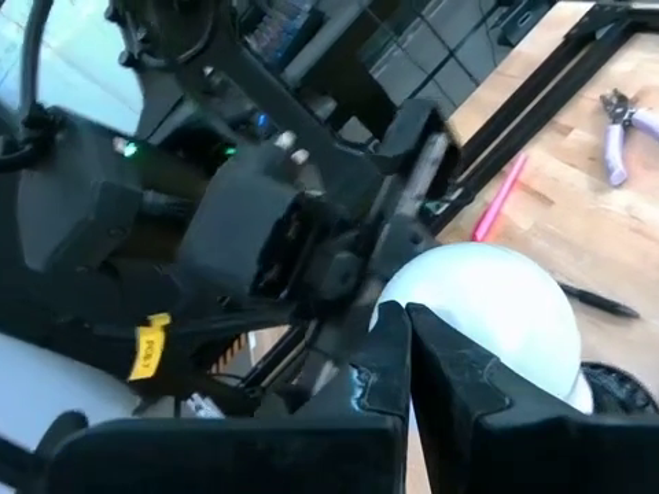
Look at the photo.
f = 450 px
How far back from the lens is the bulb near (504,323)? (in cm) Digits only.
10.1
Of the surface at (445,380) and the surface at (279,365), is the latter farther from the camera? Write 1 for yes and 0 for no.
1
Tell me how far into the scene the surface at (353,277) sits, measured from the camera. (in cm) Digits only.
17.1
Give the depth of the surface at (562,320) relative to the camera. (in cm) Digits only.
10.6
Can you tell if the surface at (614,290) is closer to the camera than the surface at (467,402)? Write 1 for yes and 0 for no.
0
